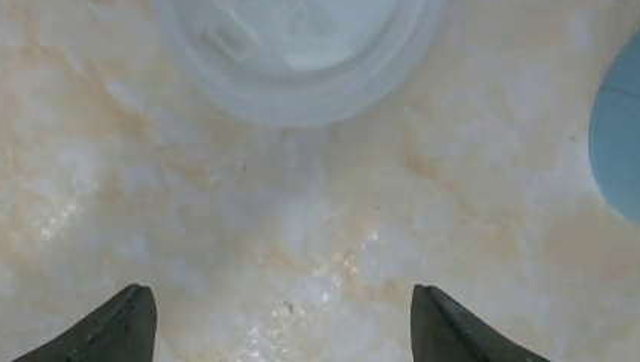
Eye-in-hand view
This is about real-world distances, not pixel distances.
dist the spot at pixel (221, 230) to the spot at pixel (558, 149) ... 14.9 cm.
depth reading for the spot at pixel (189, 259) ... 27.3 cm.
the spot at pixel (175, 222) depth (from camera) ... 26.7 cm.
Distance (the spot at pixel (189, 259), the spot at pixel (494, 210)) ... 13.5 cm.
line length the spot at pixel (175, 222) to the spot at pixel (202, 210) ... 1.2 cm.
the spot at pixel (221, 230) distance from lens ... 27.2 cm.
